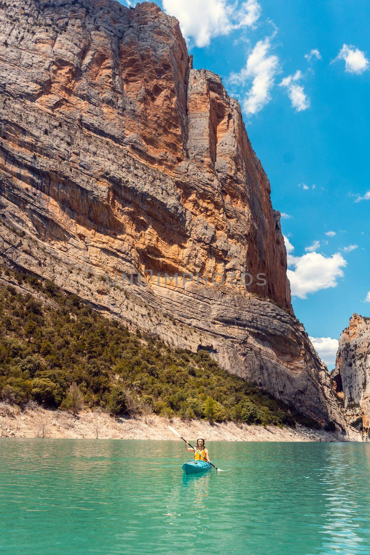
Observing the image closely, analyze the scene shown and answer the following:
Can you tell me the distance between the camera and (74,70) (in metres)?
76.4

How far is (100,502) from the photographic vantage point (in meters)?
10.6

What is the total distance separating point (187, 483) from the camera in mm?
14688

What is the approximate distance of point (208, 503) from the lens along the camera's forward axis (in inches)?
457

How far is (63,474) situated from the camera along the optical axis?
14.3 m

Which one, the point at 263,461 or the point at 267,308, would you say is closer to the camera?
the point at 263,461

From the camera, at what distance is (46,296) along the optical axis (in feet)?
162

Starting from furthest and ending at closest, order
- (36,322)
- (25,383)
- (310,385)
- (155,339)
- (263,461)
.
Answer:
(310,385)
(155,339)
(36,322)
(25,383)
(263,461)

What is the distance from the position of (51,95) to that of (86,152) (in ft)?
43.6

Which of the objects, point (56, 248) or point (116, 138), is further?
point (116, 138)

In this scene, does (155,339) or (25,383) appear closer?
(25,383)

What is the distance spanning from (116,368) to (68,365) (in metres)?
5.59

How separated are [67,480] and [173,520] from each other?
5173 mm

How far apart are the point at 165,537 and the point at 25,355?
31.6m

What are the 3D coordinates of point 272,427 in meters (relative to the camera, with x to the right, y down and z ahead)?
(10.14, 17.44, 50.69)

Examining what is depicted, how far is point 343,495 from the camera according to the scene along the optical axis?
14.0 meters

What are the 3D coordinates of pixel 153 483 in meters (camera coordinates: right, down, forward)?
(-1.01, 6.65, 14.05)

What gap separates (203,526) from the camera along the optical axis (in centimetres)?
907

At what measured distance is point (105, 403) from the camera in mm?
36625

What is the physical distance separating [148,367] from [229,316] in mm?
24116

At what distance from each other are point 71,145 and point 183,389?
41220mm

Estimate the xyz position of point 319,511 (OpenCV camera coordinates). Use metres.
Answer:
(3.47, 6.03, 11.22)

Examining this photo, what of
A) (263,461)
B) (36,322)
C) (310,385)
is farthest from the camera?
(310,385)
